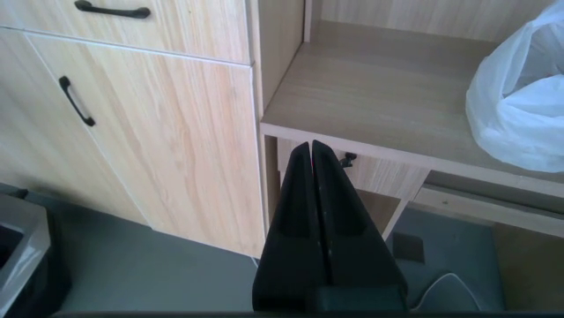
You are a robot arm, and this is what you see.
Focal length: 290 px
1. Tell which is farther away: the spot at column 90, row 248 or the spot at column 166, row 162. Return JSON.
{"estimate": "spot at column 90, row 248"}
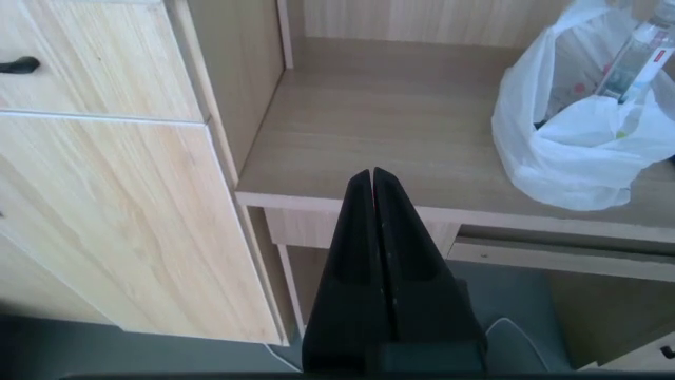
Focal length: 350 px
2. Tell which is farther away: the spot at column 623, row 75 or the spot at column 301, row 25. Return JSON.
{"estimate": "spot at column 301, row 25"}
